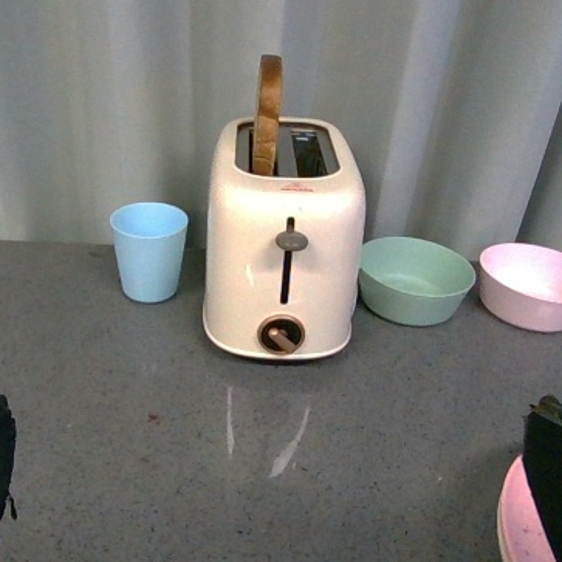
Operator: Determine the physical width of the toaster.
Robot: 4.9 inches
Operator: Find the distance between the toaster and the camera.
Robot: 18.9 inches
